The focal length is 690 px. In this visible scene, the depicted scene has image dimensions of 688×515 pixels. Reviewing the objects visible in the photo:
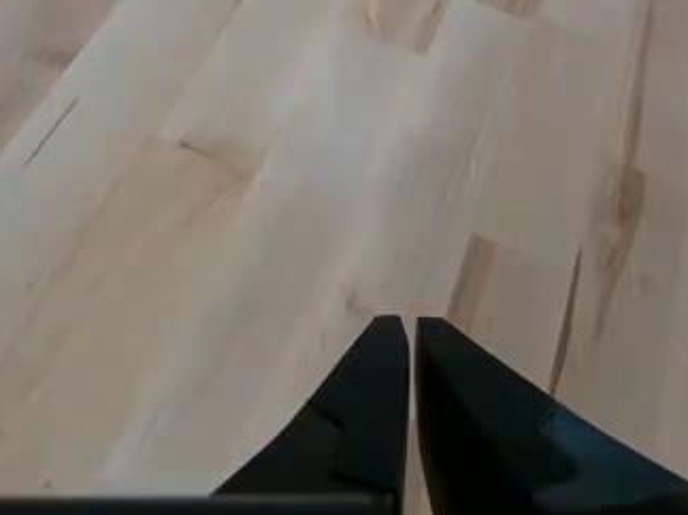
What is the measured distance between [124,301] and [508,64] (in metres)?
0.20

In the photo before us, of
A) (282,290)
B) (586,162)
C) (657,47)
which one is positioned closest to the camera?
(282,290)

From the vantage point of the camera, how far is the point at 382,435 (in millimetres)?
69

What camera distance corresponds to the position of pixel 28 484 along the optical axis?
21.4cm

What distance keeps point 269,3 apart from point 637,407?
0.762 ft

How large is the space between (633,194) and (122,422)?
0.23 meters

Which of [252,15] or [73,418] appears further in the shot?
[252,15]

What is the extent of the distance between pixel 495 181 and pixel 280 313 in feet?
0.36

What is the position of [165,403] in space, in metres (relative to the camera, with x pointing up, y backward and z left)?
(-0.048, -0.231, 0.058)

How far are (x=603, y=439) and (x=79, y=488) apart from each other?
7.40 inches

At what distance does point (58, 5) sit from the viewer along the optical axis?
0.30 m

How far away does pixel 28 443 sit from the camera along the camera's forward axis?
0.717 ft

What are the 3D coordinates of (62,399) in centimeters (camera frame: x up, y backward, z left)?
(-4.5, -22.6, 9.0)

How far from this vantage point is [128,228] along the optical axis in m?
0.26

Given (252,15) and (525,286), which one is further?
(252,15)

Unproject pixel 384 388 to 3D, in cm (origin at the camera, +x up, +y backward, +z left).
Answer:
(-1.5, -8.0, -0.5)

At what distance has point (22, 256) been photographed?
9.66 inches

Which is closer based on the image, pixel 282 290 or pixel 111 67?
pixel 282 290

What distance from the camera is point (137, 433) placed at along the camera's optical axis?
0.739 feet

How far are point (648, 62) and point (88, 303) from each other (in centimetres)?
28.2

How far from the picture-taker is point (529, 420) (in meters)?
0.07

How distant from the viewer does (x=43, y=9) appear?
0.972 ft

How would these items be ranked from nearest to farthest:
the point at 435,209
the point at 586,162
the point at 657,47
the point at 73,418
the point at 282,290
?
the point at 73,418 → the point at 282,290 → the point at 435,209 → the point at 586,162 → the point at 657,47
